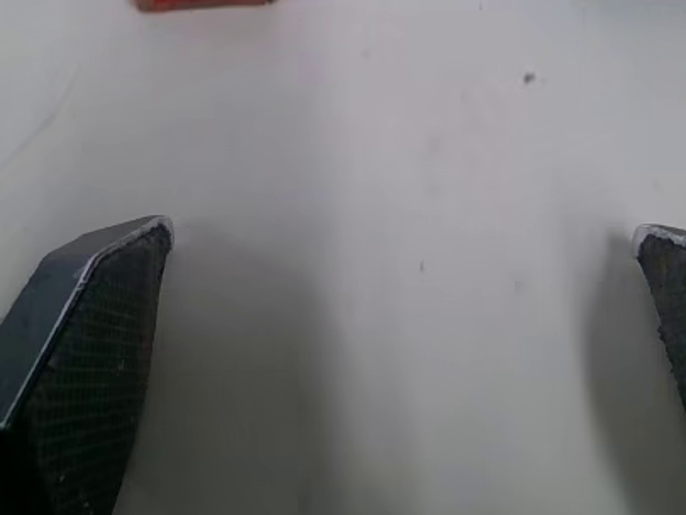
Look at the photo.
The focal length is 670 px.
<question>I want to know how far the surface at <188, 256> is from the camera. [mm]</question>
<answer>The depth is 107 millimeters.</answer>
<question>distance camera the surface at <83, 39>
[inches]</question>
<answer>It's 5.0 inches away.</answer>
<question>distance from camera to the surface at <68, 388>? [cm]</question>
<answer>Its depth is about 6.6 centimeters.</answer>
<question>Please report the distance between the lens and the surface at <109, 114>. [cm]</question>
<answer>Around 11.9 centimeters.</answer>
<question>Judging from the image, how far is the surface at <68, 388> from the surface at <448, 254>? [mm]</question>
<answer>Just about 64 millimeters.</answer>
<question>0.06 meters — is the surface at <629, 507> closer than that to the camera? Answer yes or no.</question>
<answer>no</answer>
